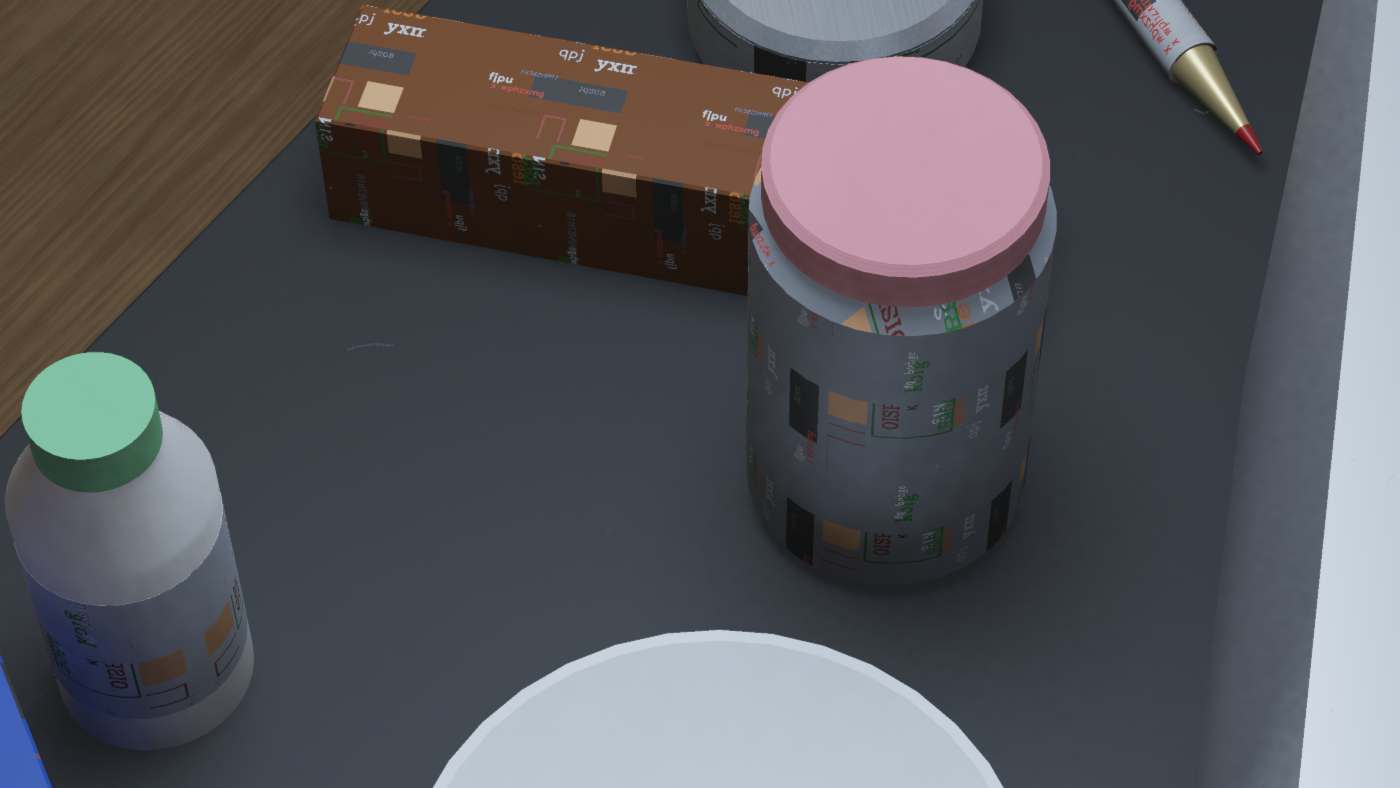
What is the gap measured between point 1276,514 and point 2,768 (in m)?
0.298

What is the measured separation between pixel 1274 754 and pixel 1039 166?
24.7cm

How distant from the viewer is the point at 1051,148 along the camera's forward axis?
3.099ft

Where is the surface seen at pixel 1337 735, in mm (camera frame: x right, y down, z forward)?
(94, 50, 493)

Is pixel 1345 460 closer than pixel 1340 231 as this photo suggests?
Yes

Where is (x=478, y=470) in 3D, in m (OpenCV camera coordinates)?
(-0.058, 0.020, 0.880)

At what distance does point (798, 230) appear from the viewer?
76.1 cm

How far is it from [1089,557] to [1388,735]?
14.55 inches

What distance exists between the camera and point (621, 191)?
2.919ft

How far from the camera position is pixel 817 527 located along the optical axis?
83.9 centimetres

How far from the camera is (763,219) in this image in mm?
784

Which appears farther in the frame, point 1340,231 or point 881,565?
point 881,565

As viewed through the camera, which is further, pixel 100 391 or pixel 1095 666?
pixel 1095 666

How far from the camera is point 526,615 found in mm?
853

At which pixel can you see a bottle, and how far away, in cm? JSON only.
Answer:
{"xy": [127, 557], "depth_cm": 76.7}

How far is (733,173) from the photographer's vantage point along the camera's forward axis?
884mm

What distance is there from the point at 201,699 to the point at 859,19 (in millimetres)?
266

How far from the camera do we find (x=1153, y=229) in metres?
0.927
